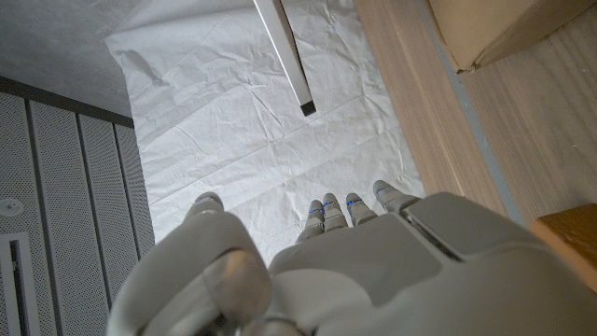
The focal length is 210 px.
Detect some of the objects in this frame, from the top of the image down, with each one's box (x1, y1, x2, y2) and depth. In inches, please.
1. cardboard box: [427, 0, 595, 72]; 5.5 in
2. white paper sheet: [106, 0, 423, 263]; 26.4 in
3. white metal leg: [254, 0, 315, 116]; 5.5 in

